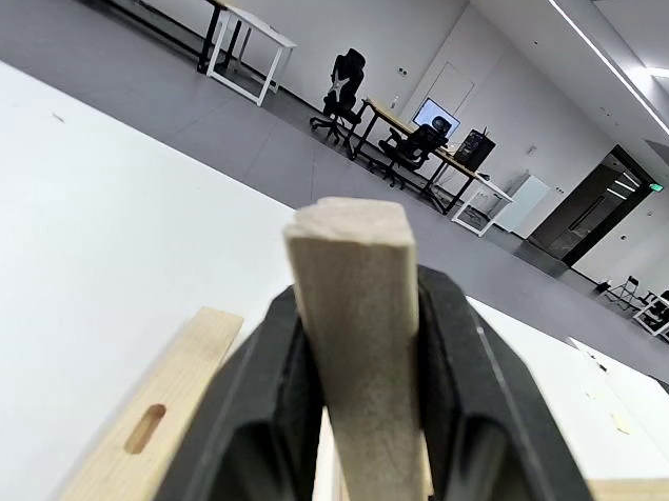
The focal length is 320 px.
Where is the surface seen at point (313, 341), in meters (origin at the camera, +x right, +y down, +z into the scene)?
(-0.004, 0.019, 0.065)

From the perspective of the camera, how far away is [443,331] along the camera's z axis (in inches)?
2.34

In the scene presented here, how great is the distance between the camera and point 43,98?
0.429 meters

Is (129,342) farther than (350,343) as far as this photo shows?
Yes

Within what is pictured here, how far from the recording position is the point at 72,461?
177 mm

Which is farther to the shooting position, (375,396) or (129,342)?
(129,342)

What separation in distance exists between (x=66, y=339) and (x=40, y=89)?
0.390 m

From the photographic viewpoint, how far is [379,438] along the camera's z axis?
2.91 inches

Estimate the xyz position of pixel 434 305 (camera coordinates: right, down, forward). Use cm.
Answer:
(2.1, 1.2, 6.6)

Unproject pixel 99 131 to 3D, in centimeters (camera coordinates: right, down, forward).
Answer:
(-30.3, -15.4, 43.9)

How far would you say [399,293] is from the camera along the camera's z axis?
5.9 cm

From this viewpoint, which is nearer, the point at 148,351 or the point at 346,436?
the point at 346,436

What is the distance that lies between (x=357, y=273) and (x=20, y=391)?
245 millimetres

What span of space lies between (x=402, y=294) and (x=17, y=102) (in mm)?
542

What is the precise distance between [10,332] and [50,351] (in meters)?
0.027

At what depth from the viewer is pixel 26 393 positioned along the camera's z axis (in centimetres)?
19.3

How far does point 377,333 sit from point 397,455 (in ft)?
0.121

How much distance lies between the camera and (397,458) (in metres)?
0.076

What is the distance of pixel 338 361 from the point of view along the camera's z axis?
0.217 ft

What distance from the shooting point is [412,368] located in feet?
0.213

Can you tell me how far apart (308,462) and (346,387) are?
0.63 inches
